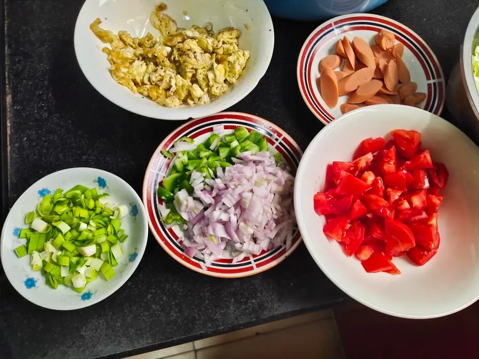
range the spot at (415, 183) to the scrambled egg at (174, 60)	30.8 cm
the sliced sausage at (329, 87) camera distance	64.5 cm
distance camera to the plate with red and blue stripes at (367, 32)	68.0 cm
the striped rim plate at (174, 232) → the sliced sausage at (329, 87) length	24.7 cm
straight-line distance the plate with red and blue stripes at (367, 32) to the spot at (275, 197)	25.0 cm
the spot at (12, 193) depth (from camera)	63.2 cm
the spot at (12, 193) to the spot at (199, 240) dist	23.0 cm
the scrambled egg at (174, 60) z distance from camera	64.3 cm
